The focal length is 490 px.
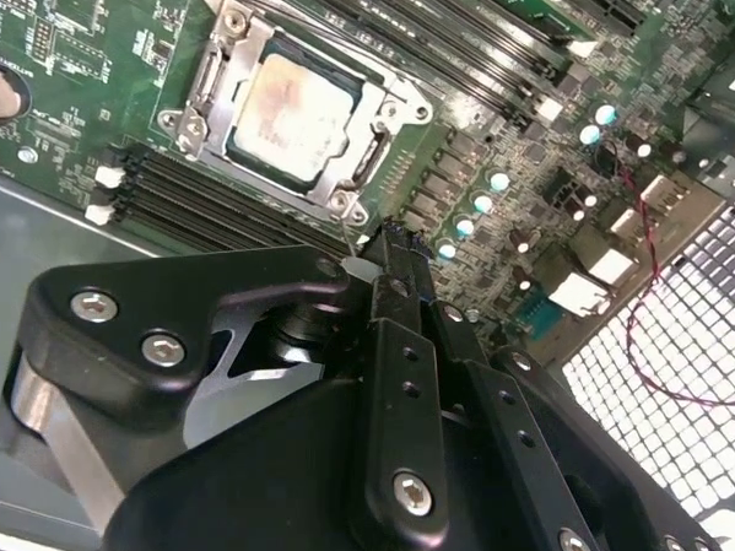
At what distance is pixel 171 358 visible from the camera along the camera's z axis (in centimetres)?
6.9

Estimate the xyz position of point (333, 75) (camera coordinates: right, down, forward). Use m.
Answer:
(-0.014, -0.080, 0.195)

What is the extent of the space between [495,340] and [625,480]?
0.583 ft

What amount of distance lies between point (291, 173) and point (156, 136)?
0.062m

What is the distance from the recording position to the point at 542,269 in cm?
23.9

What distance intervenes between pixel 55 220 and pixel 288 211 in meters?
0.108

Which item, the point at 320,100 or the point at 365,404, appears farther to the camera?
the point at 320,100

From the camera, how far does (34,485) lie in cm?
13.7

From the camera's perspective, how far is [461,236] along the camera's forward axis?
0.239 meters

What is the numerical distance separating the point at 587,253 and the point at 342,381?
17.4 cm

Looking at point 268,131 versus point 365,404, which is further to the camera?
point 268,131

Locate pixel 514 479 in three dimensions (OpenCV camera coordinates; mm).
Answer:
(22, 31, 73)

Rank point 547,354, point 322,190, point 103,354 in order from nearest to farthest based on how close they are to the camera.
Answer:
point 103,354
point 322,190
point 547,354

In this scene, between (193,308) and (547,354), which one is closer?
(193,308)

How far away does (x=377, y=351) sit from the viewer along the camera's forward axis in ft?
0.291

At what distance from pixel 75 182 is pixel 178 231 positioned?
0.168 feet

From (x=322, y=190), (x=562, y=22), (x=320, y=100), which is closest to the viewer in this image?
(x=562, y=22)

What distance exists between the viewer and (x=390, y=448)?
2.65 inches

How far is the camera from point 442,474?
6.8cm

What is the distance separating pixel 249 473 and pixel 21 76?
0.715 feet

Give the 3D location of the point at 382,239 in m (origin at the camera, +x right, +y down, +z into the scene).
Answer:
(0.005, -0.011, 0.152)

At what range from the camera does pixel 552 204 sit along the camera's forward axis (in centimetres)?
21.9

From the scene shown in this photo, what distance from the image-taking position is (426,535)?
0.058 m
